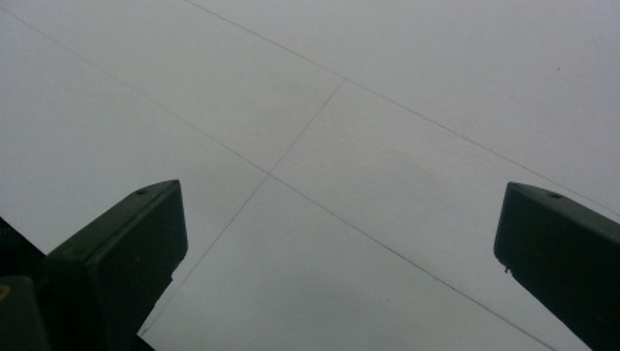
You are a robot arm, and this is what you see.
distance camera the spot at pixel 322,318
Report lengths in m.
0.164 meters
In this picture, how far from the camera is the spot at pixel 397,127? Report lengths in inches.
8.4 inches
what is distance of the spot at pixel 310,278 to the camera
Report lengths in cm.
17.2 centimeters
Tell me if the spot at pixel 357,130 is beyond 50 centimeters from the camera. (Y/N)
N
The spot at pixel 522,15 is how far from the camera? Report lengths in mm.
260 millimeters
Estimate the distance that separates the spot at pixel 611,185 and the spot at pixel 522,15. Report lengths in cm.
15.3 centimeters
